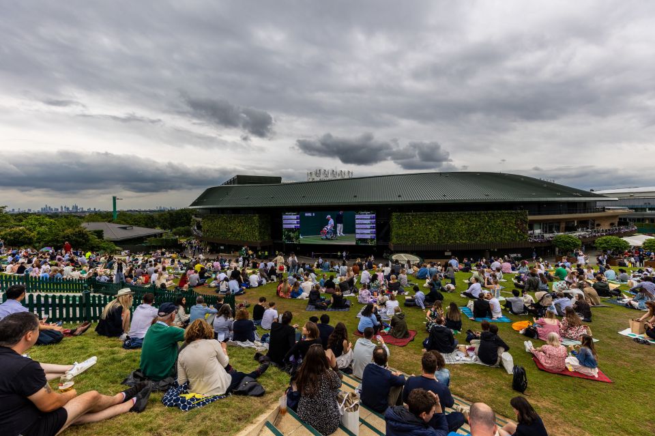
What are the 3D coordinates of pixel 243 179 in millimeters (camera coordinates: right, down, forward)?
(-18971, -8672, 65062)

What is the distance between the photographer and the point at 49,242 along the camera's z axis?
122 ft

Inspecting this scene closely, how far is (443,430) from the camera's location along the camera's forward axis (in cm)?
451

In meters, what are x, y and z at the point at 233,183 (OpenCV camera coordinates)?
(-21.39, -7.88, 64.88)

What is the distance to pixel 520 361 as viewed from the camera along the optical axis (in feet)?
30.5

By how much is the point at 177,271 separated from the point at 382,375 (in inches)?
951

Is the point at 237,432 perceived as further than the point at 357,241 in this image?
No

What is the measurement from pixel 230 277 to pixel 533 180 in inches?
2210

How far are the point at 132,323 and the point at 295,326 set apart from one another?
15.2 ft

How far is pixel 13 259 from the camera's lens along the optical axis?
23.2 meters

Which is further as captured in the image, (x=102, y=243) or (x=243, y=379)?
(x=102, y=243)

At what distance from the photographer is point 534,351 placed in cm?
929

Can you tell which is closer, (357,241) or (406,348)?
(406,348)

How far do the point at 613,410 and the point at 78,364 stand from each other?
12.2 m

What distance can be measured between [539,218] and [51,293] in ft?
171

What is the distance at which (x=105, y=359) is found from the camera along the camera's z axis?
7.10 metres

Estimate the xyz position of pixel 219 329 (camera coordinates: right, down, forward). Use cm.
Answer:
(-357, 369, 945)

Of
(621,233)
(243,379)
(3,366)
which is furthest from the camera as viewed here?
(621,233)

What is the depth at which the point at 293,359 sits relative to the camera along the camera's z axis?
23.2 ft

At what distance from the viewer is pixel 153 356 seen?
5926mm

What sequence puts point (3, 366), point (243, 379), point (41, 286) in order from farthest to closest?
point (41, 286), point (243, 379), point (3, 366)

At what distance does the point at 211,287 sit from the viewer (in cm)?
2017

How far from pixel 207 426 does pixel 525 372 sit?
7.68 metres
